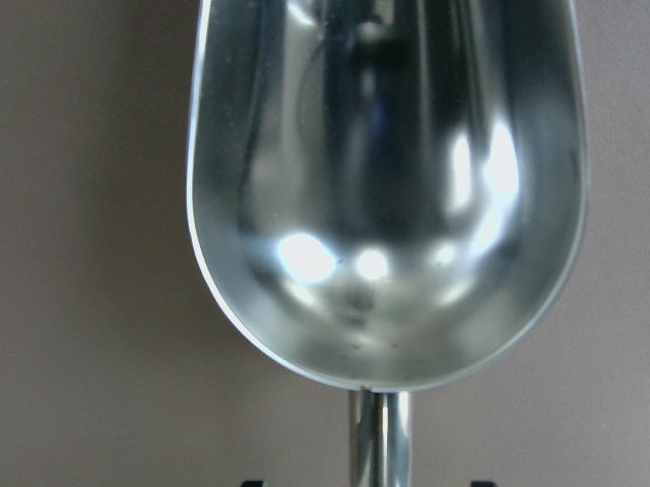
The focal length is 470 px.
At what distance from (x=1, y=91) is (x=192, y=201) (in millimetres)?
73

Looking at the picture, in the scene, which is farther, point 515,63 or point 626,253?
point 626,253

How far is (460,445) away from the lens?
19.3 centimetres

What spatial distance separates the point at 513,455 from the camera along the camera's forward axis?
0.20 m

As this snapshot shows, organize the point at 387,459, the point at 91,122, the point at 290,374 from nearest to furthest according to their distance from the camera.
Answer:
1. the point at 387,459
2. the point at 91,122
3. the point at 290,374

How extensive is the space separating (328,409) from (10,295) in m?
0.12

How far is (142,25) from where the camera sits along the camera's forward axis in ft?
0.46

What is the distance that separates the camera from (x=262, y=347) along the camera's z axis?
0.12 metres

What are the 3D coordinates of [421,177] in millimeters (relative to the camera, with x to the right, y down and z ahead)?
(29, -19, 140)

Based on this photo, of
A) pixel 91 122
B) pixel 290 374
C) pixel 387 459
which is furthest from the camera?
pixel 290 374

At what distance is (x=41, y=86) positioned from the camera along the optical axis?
144 millimetres

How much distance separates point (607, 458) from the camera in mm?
196

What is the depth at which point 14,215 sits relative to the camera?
15.8 cm

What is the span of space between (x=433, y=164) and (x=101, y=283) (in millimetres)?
121

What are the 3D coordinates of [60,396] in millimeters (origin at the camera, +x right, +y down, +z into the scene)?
(-103, 60, 182)

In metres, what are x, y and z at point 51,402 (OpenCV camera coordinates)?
(-0.107, 0.063, 0.183)

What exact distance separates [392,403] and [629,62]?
125 mm

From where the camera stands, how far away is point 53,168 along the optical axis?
15.3cm

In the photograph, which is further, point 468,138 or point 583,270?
point 583,270

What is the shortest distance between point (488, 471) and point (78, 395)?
0.17 m

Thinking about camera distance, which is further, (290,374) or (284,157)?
(290,374)

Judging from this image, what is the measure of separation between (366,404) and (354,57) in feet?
0.32

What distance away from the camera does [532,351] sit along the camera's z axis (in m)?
0.18
